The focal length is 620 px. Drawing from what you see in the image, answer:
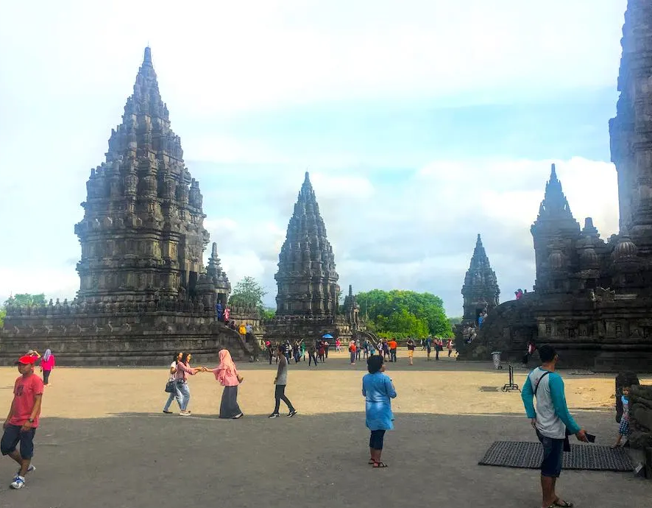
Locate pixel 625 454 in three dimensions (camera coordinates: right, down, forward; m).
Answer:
(3.90, 2.61, 7.93)

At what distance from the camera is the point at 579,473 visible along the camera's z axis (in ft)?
23.5

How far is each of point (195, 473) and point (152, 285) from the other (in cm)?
3468

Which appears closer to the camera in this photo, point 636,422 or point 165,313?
point 636,422

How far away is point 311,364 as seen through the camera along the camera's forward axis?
34458 millimetres

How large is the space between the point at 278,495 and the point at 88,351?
29479 millimetres

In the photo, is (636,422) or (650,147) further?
(650,147)

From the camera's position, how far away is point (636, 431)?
829 cm

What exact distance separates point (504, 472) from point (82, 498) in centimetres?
472

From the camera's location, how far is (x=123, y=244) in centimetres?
4112

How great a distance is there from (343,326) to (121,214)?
27.3 meters

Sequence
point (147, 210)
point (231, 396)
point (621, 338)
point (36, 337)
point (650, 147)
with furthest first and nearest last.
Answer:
point (147, 210), point (36, 337), point (650, 147), point (621, 338), point (231, 396)

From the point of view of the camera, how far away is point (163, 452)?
8.80 meters

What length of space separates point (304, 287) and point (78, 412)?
5374cm

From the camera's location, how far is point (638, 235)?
84.8ft

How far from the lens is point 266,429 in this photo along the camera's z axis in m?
10.6

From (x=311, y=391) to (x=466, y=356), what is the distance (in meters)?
16.5

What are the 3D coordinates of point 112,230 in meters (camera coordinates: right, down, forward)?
(-14.07, -1.57, 41.08)

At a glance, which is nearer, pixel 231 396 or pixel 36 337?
pixel 231 396

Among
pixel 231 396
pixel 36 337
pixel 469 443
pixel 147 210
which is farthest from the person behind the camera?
pixel 147 210

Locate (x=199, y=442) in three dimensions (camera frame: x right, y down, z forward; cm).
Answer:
(-193, 289, 949)

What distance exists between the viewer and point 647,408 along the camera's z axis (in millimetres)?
7052

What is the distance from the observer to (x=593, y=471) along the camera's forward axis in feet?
23.7
